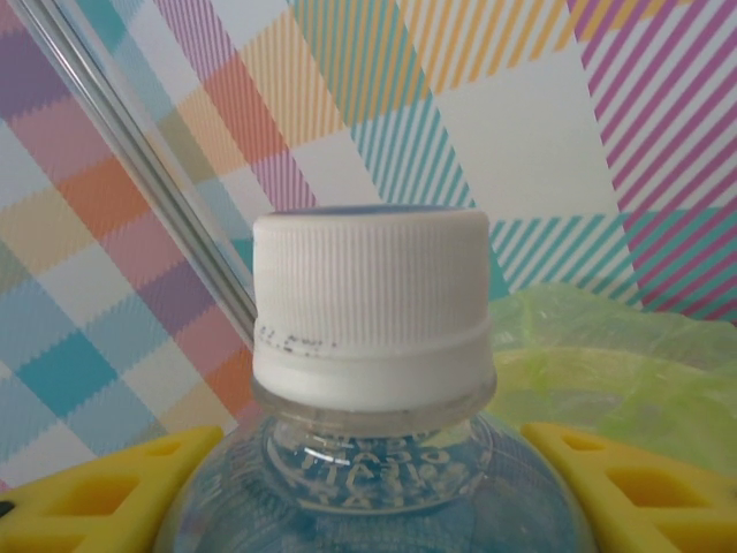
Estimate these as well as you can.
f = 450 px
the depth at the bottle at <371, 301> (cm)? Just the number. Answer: 6.2
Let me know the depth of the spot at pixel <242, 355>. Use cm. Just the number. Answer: 76.6
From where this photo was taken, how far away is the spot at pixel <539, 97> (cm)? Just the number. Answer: 22.6
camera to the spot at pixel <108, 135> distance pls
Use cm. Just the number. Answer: 62.0
